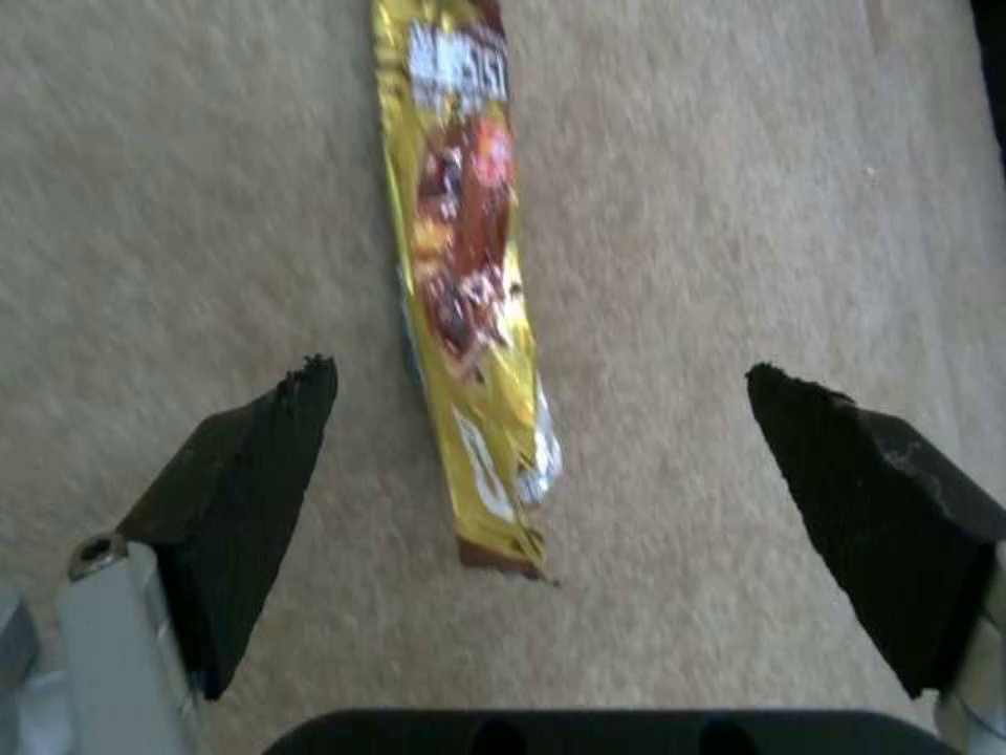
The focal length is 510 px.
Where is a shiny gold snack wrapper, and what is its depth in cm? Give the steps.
Pixel: (466, 283)
Edge pixels: (402, 294), (522, 278)
Apparent size = √((522 - 402)² + (294 - 278)²) = 121 px
Physical size ≈ 5.0 cm
Depth = focal length × physical size / apparent size = 510 × 5.0 / 121 = 21.1 cm
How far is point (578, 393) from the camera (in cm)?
25.6
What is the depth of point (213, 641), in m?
0.074
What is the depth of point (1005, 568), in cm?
7.1
